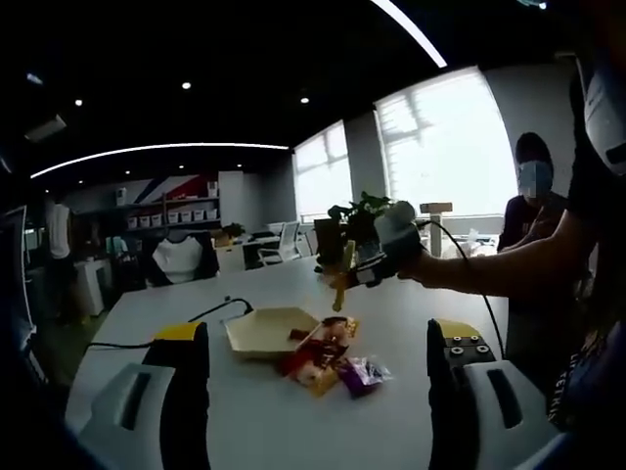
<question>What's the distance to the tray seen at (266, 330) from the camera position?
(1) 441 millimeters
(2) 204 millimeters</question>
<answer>1</answer>
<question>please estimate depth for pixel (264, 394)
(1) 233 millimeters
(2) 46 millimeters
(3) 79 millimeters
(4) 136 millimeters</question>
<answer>1</answer>
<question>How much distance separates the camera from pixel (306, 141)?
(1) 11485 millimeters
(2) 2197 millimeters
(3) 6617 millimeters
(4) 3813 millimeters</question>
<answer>4</answer>
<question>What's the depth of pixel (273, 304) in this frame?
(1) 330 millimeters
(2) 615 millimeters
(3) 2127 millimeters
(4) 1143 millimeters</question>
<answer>2</answer>
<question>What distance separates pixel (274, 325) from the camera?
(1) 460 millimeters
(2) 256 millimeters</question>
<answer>1</answer>
